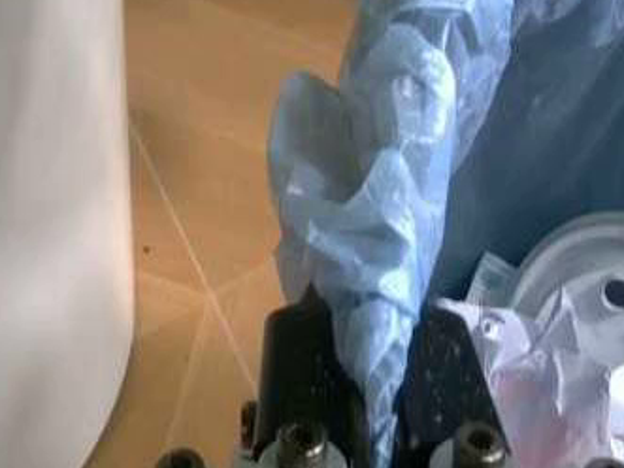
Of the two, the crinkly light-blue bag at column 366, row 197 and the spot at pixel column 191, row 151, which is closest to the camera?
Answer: The nearer one is the crinkly light-blue bag at column 366, row 197.
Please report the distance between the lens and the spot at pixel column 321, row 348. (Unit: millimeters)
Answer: The spot at pixel column 321, row 348 sits about 109 millimeters away.
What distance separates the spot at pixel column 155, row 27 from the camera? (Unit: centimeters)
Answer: It's about 68.6 centimeters away.
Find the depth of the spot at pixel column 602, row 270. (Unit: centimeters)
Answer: Looks like 23.4 centimeters.
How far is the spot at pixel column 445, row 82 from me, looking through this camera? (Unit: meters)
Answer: Its depth is about 0.111 meters.
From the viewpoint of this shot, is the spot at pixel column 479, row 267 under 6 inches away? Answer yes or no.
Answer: no
